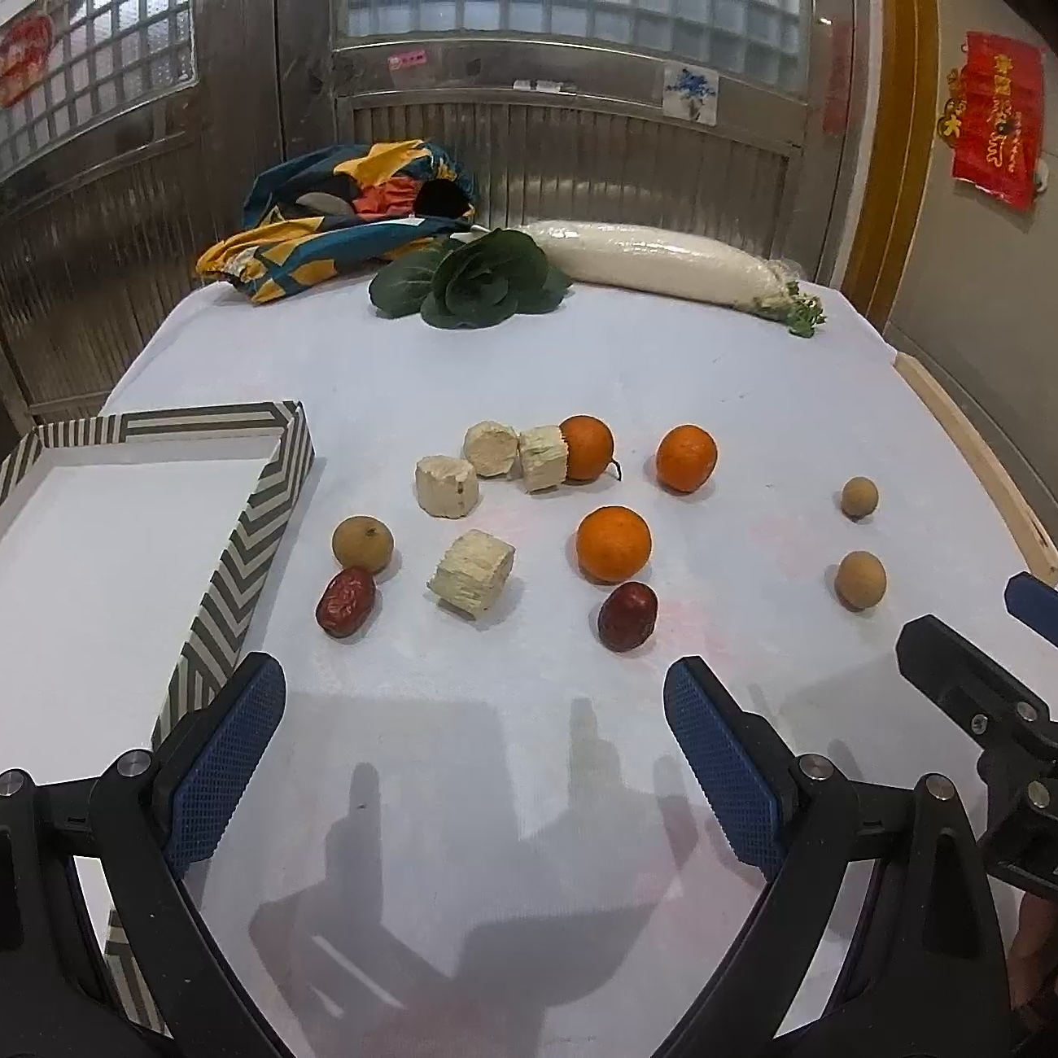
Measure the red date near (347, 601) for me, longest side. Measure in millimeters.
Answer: close to 29 mm
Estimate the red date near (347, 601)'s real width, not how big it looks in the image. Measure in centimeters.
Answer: I'd estimate 1.9 cm.
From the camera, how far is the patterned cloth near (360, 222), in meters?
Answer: That's 0.441 m.
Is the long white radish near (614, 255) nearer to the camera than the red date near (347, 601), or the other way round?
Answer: That would be the red date.
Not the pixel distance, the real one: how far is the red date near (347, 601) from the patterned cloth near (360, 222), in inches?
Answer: Around 17.2 in, point to point.
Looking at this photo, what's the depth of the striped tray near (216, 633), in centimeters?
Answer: Somewhere near 16.1 cm.
